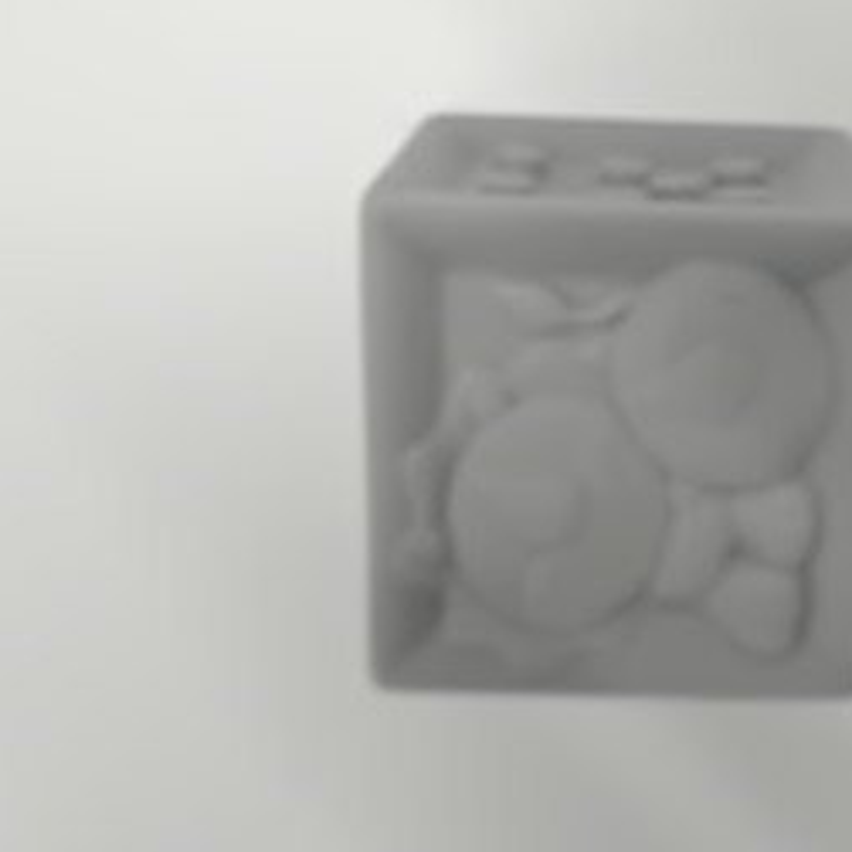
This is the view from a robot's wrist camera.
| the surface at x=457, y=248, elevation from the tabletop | 5.1 centimetres |
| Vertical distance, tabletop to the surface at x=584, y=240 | 5.0 centimetres |
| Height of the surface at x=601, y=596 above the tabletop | 5.1 centimetres |
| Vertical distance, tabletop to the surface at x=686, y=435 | 5.0 centimetres |
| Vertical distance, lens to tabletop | 21.8 centimetres |
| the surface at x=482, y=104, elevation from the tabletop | 0.0 centimetres |
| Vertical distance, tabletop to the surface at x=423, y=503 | 5.1 centimetres |
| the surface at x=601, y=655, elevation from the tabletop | 5.0 centimetres |
